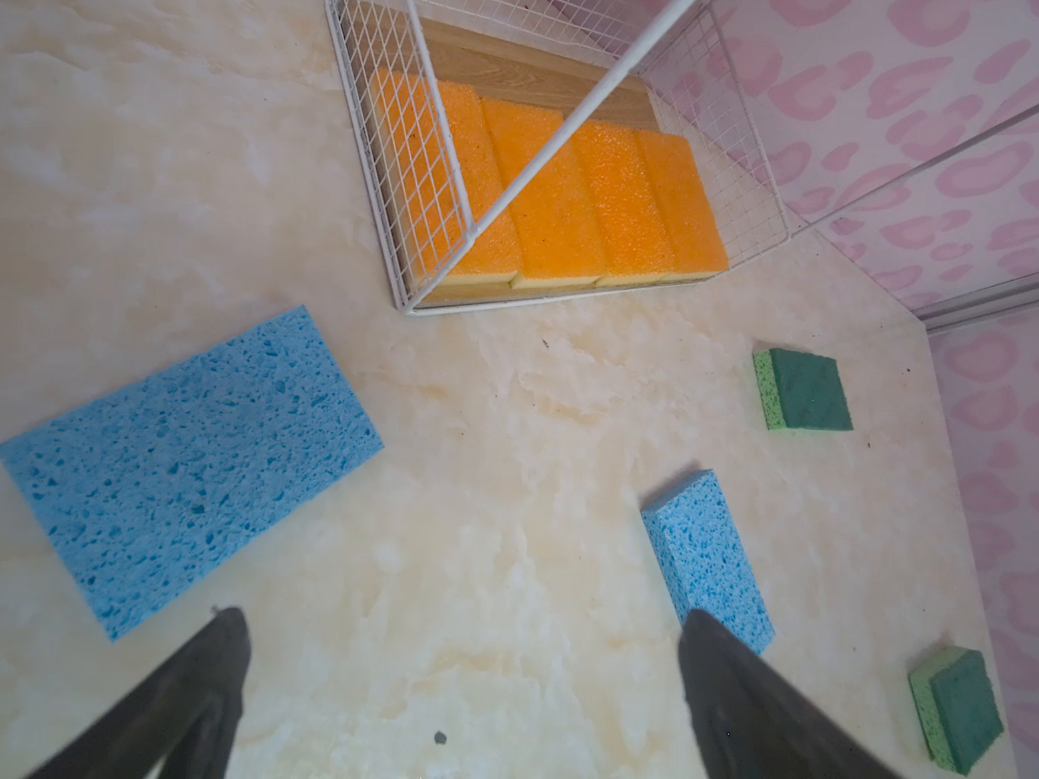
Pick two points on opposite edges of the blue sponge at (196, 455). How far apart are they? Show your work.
Physical span ≈ 7.3 cm
Opposite edges: (149, 377), (248, 541)
Span in the image = sqrt((248 - 149)^2 + (541 - 377)^2) = 192 px
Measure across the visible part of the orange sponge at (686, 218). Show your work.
Physical span ≈ 11.9 cm
Opposite edges: (669, 135), (699, 278)
Span in the image = sqrt((699 - 669)^2 + (278 - 135)^2) = 146 px
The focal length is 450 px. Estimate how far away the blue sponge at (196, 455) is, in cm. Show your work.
Distance from the camera = focal length * physical span / span in the image = 450 * 7.3 / 192 = 17.1 cm
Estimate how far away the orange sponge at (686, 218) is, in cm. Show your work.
Distance from the camera = focal length * physical span / span in the image = 450 * 11.9 / 146 = 36.7 cm
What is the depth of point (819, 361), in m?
0.44
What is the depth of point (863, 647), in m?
0.40
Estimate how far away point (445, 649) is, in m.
0.23
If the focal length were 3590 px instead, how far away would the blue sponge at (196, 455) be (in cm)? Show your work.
Distance from the camera = focal length * physical span / span in the image = 3590 * 7.3 / 192 = 136.5 cm
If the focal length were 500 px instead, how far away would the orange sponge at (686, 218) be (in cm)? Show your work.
Distance from the camera = focal length * physical span / span in the image = 500 * 11.9 / 146 = 40.8 cm
